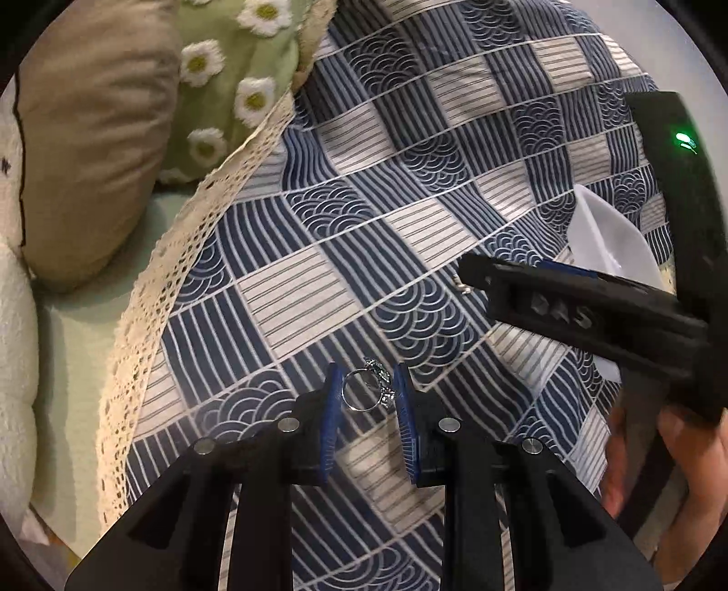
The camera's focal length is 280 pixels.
From this vantage point, how far off is point (384, 109)?
[A] 0.264 m
[B] 0.145 m
[C] 0.867 m
[D] 0.478 m

A

From where the camera sits, does point (274, 371) lie nearer than point (322, 234)?
[A] Yes
[B] No

A

Camera distance of point (124, 298)?
[A] 0.112 m
[B] 0.070 m
[C] 0.179 m

C

how far away is point (347, 403) from the camera in this shot
[A] 0.568 m
[B] 0.319 m
[C] 0.179 m
[D] 0.100 m

C

